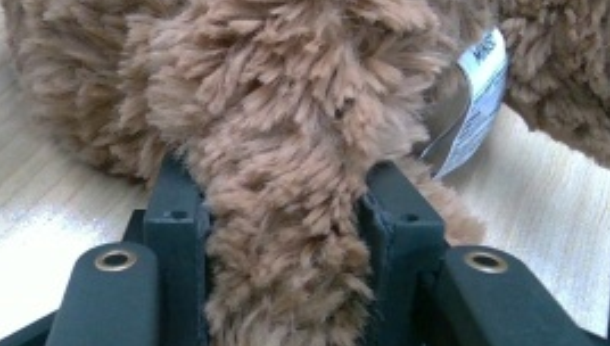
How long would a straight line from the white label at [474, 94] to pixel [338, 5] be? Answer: 6.4cm
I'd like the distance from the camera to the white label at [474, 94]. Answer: 13.6cm
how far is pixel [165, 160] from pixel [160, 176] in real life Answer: 0.7cm
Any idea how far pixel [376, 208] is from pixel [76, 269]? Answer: 4.7cm
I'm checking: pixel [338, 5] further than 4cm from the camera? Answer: yes
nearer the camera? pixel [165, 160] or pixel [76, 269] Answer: pixel [76, 269]
